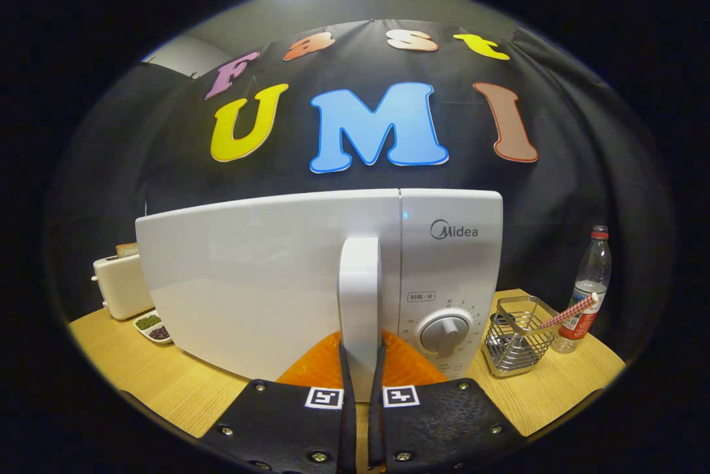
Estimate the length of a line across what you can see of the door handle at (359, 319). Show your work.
Actual size: about 2.0 cm
Opposite edges: (339, 319), (378, 319)
Apparent size = 378 - 339 = 39 px
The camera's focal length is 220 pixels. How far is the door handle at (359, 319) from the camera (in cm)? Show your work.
Depth = focal length * actual size / apparent size = 220 * 2.0 / 39 = 11.3 cm
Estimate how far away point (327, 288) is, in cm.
13.1
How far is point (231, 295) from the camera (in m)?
0.14
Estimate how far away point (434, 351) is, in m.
0.13
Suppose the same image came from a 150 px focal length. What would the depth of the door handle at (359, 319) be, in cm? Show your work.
Depth = focal length * actual size / apparent size = 150 * 2.0 / 39 = 7.7 cm
